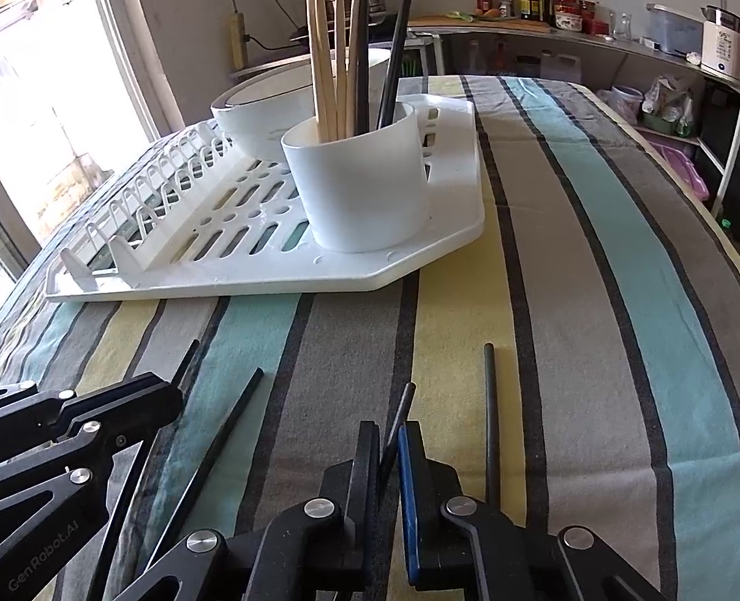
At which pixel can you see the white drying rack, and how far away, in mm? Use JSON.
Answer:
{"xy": [265, 271], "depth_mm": 191}

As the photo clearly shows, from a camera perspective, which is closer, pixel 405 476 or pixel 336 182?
pixel 405 476

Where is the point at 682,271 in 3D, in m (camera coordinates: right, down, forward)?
(0.174, -0.022, 0.157)

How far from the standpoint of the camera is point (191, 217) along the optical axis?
27.4 cm

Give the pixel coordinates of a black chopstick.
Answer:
[401,418]

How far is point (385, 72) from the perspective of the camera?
9.51 inches

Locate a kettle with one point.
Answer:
(728, 45)

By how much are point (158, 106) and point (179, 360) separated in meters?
1.227

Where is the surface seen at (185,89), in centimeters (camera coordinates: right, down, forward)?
(-60.5, -70.9, 99.2)

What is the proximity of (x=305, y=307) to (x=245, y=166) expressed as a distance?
207 millimetres

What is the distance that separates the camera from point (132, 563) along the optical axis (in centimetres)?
10.3

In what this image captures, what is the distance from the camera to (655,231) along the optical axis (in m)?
0.182

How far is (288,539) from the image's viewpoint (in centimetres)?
6.2

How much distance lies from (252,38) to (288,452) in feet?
5.023

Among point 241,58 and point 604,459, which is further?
point 241,58

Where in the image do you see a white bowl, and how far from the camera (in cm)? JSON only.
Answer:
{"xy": [259, 112], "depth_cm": 22.5}

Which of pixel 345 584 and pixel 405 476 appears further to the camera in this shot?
pixel 405 476

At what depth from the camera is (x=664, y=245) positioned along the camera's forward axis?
17.3cm

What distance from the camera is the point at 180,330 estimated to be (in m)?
0.191

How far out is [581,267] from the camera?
172mm

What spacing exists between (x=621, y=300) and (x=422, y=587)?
0.157m

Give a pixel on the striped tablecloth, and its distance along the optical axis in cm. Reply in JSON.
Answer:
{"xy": [602, 296], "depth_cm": 15.7}

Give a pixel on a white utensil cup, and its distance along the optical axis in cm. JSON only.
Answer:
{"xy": [358, 185], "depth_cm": 16.1}
